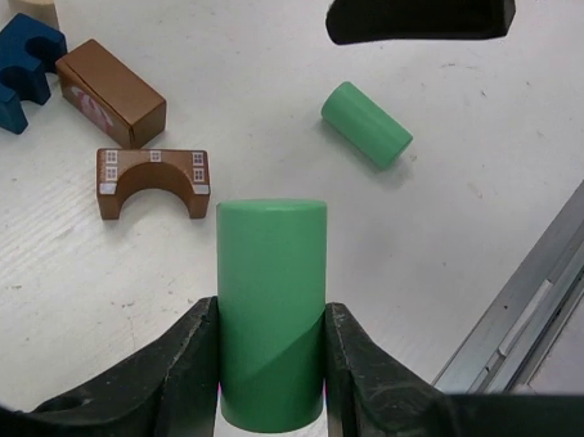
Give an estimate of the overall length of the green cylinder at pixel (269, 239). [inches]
2.4 inches

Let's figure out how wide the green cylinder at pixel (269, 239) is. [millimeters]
26 millimeters

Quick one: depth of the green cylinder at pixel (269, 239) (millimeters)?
122 millimeters

